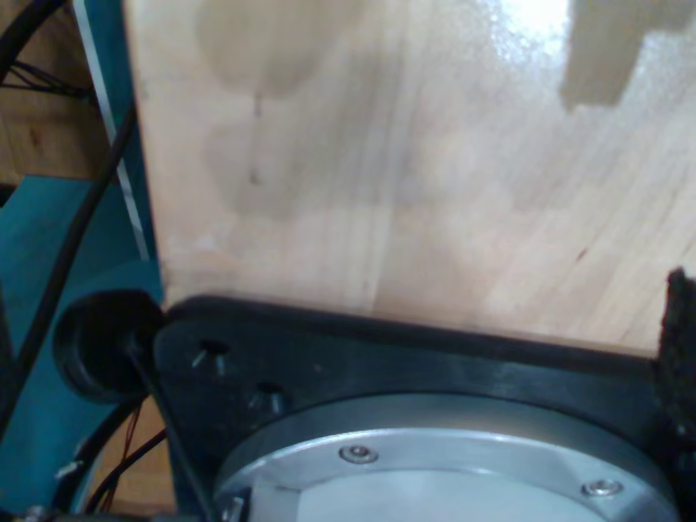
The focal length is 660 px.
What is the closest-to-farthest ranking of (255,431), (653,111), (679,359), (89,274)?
(653,111) < (679,359) < (255,431) < (89,274)

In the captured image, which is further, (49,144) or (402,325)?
(49,144)

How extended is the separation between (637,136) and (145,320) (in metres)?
0.11

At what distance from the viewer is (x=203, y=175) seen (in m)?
0.12

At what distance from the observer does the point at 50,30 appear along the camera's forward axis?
1.09 meters

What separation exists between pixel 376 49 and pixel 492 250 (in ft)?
0.14

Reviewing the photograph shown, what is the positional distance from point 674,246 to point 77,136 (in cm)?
125.3

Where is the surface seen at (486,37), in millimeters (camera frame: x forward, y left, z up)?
(95, -20, 32)

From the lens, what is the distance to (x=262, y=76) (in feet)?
0.34

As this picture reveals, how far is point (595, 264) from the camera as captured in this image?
12.2 cm

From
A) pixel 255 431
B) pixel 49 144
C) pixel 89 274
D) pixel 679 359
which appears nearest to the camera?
pixel 679 359

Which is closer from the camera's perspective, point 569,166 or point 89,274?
point 569,166

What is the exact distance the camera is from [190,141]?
112mm

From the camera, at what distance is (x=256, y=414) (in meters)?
0.15

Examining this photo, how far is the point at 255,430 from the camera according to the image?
15.0 cm

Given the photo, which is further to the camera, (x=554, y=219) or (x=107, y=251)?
(x=107, y=251)

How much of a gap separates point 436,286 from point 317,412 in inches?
1.50

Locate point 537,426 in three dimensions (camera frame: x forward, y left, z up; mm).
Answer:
(135, -39, -33)

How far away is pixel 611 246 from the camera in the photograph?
0.12 metres

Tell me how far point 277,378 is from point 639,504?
0.09m

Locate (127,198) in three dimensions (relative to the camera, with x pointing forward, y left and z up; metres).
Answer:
(0.922, 0.301, 0.093)

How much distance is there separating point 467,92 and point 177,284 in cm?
7.0

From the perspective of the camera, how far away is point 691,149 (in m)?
0.10
